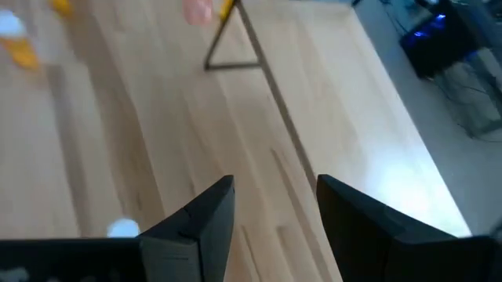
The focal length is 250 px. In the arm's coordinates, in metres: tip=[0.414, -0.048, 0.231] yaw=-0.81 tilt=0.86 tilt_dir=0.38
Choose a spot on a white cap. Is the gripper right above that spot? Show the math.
White cap: at (12, 30)
Spot straight below the gripper: (187, 228)
Offset right in the picture: about -0.205 m
Offset up in the picture: about 0.177 m
Picture right, in the arm's axes = (cos(yaw), sin(yaw)) = (cos(-0.81), sin(-0.81)) = (0.689, -0.724)
Picture up, in the arm's axes = (-sin(yaw), cos(yaw)) = (0.724, 0.689)
Move = offset right * picture right + offset up * picture up = -0.205 * (0.689, -0.724) + 0.177 * (0.724, 0.689) = (-0.013, 0.270) m
Goal = tip + move = (0.414, -0.048) + (-0.013, 0.270) = (0.401, 0.222) m
Distance to move = sqrt((-0.013)^2 + 0.270^2) = 0.270 m
Lined up (within 0.02 m)? 0.270 >= 0.02, so no
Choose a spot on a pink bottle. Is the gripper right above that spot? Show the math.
Pink bottle: at (199, 12)
Spot straight below the gripper: (187, 228)
Offset right in the picture: about -0.021 m, ignoring height (the point only appears right of the landing spot because of the viewpoint)
Offset up in the picture: about 0.352 m
Picture right, in the arm's axes = (cos(yaw), sin(yaw)) = (cos(-0.81), sin(-0.81)) = (0.689, -0.724)
Picture up, in the arm's axes = (-sin(yaw), cos(yaw)) = (0.724, 0.689)
Move = offset right * picture right + offset up * picture up = -0.021 * (0.689, -0.724) + 0.352 * (0.724, 0.689) = (0.240, 0.258) m
Goal = tip + move = (0.414, -0.048) + (0.240, 0.258) = (0.654, 0.210) m
Distance to move = sqrt(0.240^2 + 0.258^2) = 0.352 m
Lined up (within 0.02 m)? 0.352 >= 0.02, so no
